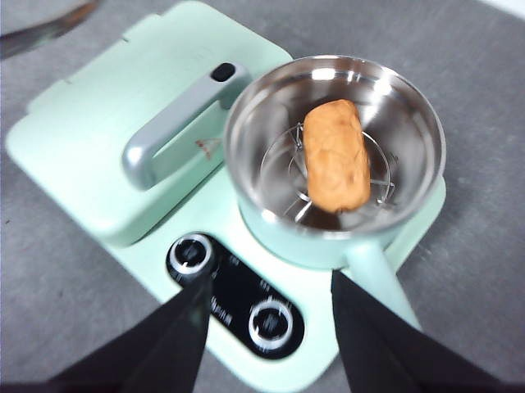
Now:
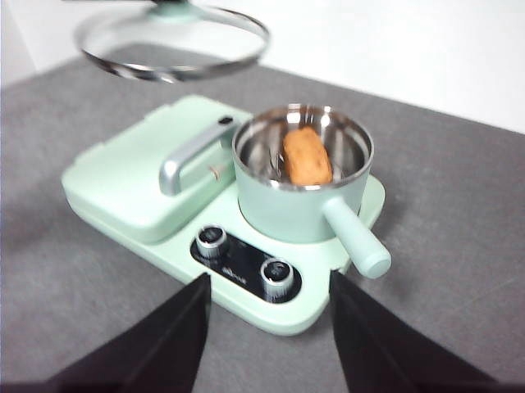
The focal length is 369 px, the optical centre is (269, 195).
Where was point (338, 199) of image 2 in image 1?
[371, 246]
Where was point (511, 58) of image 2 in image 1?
out of view
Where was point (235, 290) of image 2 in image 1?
[216, 334]
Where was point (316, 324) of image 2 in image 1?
hidden
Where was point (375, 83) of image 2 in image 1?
out of view
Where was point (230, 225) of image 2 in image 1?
[220, 228]
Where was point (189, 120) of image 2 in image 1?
[181, 46]
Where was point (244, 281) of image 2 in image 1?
[229, 319]
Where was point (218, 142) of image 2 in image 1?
[214, 99]
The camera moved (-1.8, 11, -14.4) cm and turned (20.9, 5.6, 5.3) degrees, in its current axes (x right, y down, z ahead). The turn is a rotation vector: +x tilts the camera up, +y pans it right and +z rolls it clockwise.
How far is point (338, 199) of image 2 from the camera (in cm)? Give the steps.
Same point in image 1: (371, 246)
Lens distortion: small
Corrected for the turn = (371, 246) rotated by (-20.9, -5.6, -5.3) degrees = (354, 385)
Parallax in y = 385 - 199 = 186 px
Pixels from centre = 385 - 195 = 190 px
Depth = (focal length · move down - pixels from centre · move ahead) / parallax = (369 · 11 - 190 · (-14.4)) / 186 = (4059 - (-2736)) / 186 = 6795 / 186 = 36.5 cm
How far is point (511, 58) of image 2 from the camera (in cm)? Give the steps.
Same point in image 1: out of view, so can't triangulate
Estimated depth ≈ 61.0 cm
